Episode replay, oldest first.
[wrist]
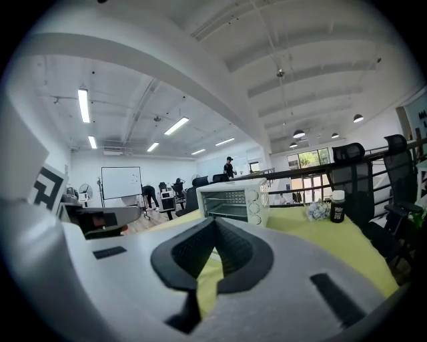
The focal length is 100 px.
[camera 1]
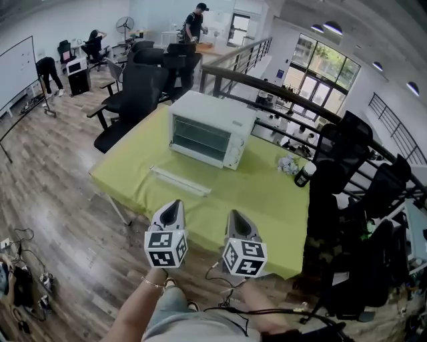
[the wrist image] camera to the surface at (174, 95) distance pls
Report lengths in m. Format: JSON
{"result_m": 2.56}
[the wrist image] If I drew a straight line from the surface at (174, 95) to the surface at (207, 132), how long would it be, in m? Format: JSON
{"result_m": 2.86}
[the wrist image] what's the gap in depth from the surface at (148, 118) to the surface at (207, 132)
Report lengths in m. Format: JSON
{"result_m": 2.09}
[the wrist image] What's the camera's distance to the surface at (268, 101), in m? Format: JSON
{"result_m": 3.09}
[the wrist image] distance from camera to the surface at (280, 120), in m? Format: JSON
{"result_m": 4.09}
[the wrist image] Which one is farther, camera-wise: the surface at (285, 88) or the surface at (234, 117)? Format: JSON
{"result": "surface at (285, 88)"}
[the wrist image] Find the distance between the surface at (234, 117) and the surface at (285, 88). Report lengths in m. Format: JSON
{"result_m": 2.58}
